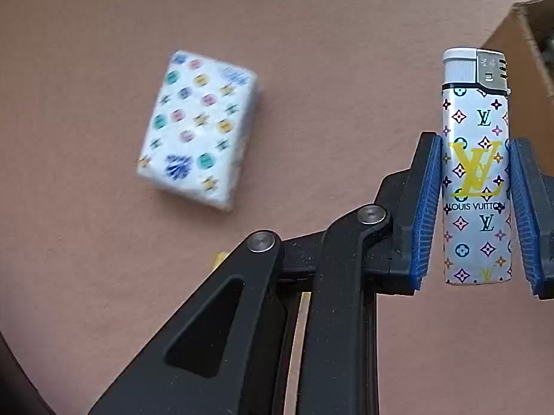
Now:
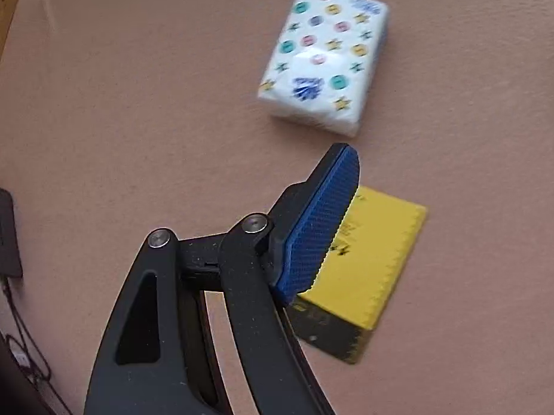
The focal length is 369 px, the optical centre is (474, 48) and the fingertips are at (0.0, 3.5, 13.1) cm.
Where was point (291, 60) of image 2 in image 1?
[163, 136]
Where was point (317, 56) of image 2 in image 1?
[185, 132]
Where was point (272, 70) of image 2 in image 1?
[147, 147]
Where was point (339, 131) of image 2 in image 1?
[215, 206]
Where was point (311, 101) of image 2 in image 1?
[182, 180]
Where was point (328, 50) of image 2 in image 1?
[196, 126]
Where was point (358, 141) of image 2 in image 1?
[235, 214]
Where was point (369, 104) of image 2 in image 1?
[242, 178]
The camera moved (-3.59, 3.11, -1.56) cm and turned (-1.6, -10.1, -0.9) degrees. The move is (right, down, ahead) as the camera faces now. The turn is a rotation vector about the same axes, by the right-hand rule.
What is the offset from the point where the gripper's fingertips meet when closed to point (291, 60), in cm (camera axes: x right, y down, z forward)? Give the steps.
Match in image 1: (163, 136)
Lens distortion: too large to triangulate
Depth by eye ≈ 17.1 cm
Right of the camera ≈ -9.3 cm
Down from the camera ≈ 0.6 cm
From the fingertips = (right, down, depth) - fingertips = (-9.3, 0.6, 17.1) - (0.0, 3.5, 13.1) = (-9.3, -2.9, 4.0) cm
Between the fingers? no
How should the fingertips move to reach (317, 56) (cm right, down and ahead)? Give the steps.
Match in image 1: (185, 132)
Lens distortion: too large to triangulate
Depth by eye ≈ 17.6 cm
Right of the camera ≈ -8.1 cm
Down from the camera ≈ 0.4 cm
From the fingertips = (right, down, depth) - fingertips = (-8.1, 0.4, 17.6) - (0.0, 3.5, 13.1) = (-8.1, -3.1, 4.5) cm
Between the fingers? no
